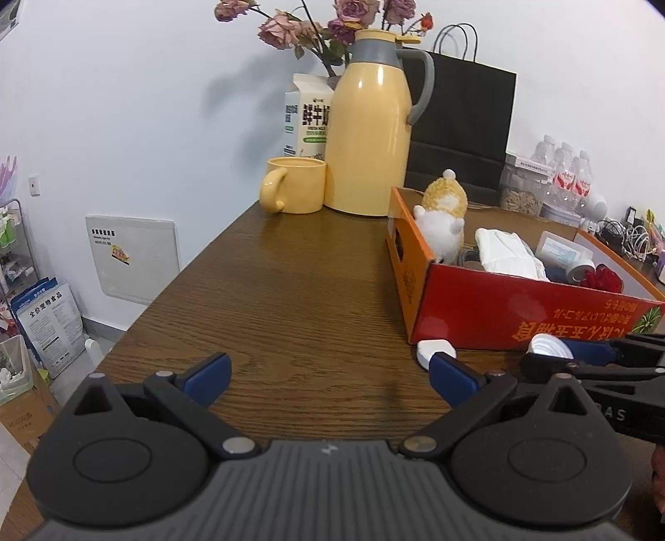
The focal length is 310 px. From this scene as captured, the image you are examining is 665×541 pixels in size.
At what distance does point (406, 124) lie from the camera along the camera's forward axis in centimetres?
42.9

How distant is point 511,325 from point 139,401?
23.9cm

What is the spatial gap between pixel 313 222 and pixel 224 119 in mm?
458

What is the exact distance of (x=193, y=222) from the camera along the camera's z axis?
81.9 centimetres

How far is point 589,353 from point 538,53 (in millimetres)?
751

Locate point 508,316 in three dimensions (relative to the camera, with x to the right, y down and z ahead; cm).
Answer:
(13.3, 2.9, 20.4)

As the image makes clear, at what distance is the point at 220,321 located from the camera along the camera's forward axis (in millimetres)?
236

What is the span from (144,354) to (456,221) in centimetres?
28.7

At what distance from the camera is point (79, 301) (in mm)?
1052

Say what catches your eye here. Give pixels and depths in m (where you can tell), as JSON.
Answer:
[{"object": "wooden table", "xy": [266, 291], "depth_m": 0.279}, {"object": "yellow mug", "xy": [295, 185], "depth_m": 0.449}, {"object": "yellow thermos", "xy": [369, 124], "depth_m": 0.422}, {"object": "floor", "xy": [70, 378]}, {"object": "milk carton", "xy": [307, 114], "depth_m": 0.492}]

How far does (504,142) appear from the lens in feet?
1.694

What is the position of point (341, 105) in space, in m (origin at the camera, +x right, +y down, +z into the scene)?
(0.016, -0.263, 0.423)

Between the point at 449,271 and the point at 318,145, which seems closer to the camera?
the point at 449,271

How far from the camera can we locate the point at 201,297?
261mm

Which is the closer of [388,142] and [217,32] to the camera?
[388,142]

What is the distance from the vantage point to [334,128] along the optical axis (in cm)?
44.7

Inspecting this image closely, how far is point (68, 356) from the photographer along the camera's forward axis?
936 millimetres

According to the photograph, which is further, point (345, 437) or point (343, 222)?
point (343, 222)
